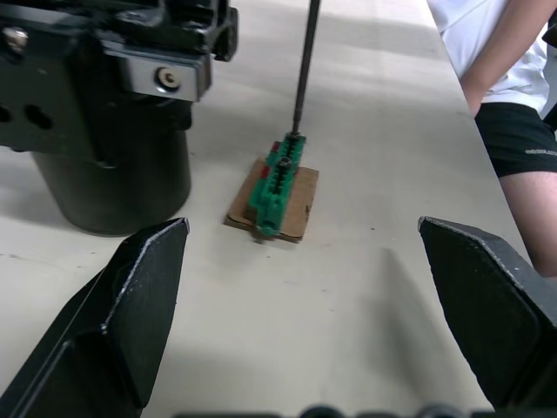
Estimate the distance from the camera to the spot at [124, 272]. Measure in cm. No need to be exact.
Somewhere near 7 centimeters.
Estimate the distance from the camera to the spot at [488, 405]. Measure in cm. No need to be exact.
Somewhere near 9 centimeters.
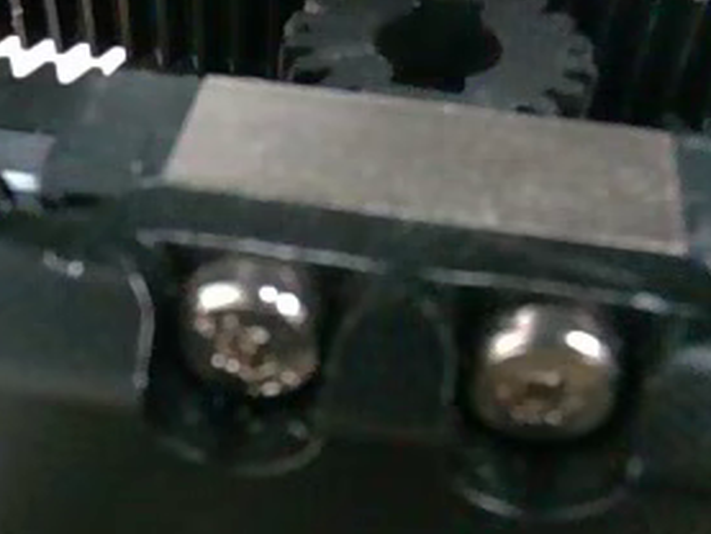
Estimate the distance from the camera to the spot at [183, 530]. Measure in cm. No need to be exact.
Somewhere near 5 centimeters.
Estimate the distance from the camera to the spot at [83, 50]. Measure in cm. No need to be exact.
Somewhere near 7 centimeters.
